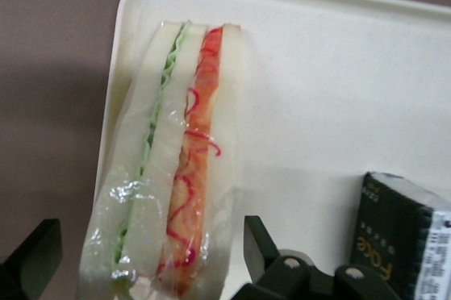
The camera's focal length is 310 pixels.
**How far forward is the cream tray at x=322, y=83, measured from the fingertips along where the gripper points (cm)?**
Something like 3.9 centimeters.

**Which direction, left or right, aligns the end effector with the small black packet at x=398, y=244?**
Right, as far as I can tell.

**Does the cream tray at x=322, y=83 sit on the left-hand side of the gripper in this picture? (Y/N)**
N.

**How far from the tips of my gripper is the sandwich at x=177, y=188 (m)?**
It measures 0.051 meters.

